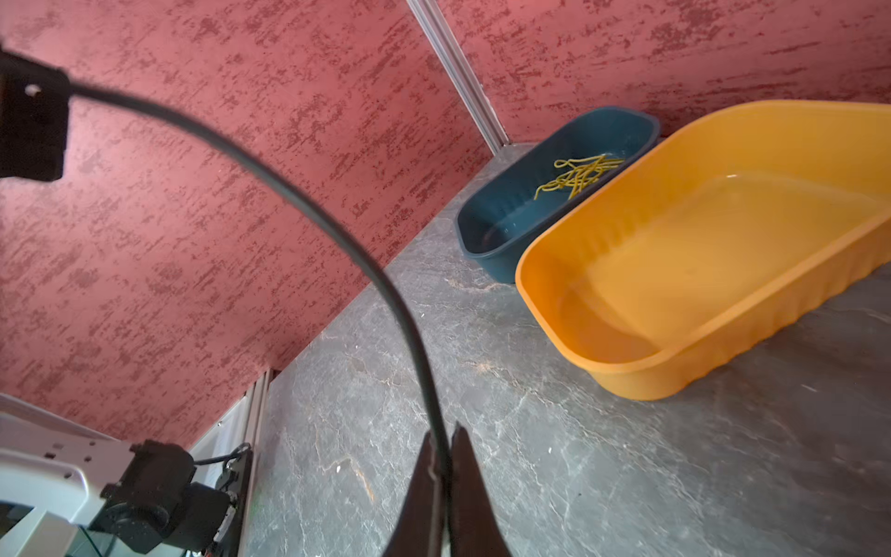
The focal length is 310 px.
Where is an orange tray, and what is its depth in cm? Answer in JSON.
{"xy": [740, 225], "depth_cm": 26.4}
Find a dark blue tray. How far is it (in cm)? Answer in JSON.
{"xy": [499, 221], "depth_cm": 49.3}
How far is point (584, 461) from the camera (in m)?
0.230
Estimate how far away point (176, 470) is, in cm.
38.6
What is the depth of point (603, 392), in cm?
25.3
